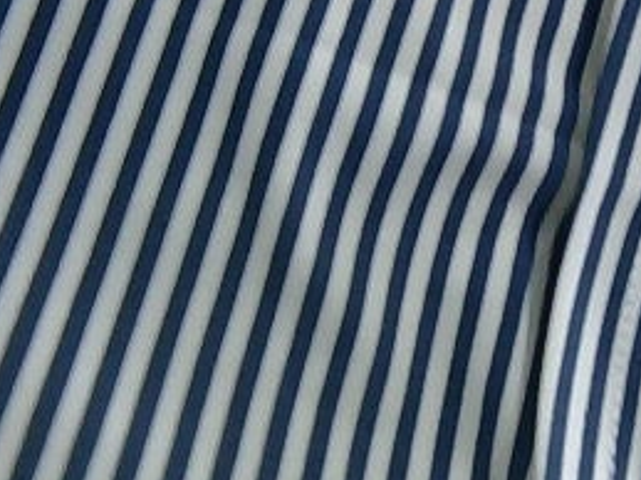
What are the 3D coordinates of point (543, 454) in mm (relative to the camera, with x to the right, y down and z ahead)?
(33, 32, 170)

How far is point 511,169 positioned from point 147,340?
6.0 centimetres

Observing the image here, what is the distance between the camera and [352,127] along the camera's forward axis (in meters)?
0.175

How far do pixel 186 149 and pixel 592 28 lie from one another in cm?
6.8

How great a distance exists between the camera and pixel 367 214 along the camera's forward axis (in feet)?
0.578

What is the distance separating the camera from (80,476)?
0.168m

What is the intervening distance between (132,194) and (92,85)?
0.017 metres

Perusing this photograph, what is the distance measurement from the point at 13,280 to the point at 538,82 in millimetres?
84

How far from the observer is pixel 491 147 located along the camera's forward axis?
0.580ft

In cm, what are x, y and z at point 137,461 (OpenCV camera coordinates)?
(-2.5, 3.1, 16.9)

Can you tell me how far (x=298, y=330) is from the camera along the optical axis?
6.85 inches

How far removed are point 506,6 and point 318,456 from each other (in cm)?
7.7

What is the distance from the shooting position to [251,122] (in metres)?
0.175

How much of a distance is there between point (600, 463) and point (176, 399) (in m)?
0.064

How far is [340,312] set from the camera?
0.174 meters

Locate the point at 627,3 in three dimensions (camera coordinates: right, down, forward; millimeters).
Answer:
(49, -38, 178)

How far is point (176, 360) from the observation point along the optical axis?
0.172m

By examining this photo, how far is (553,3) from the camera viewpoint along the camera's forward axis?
18.4 cm
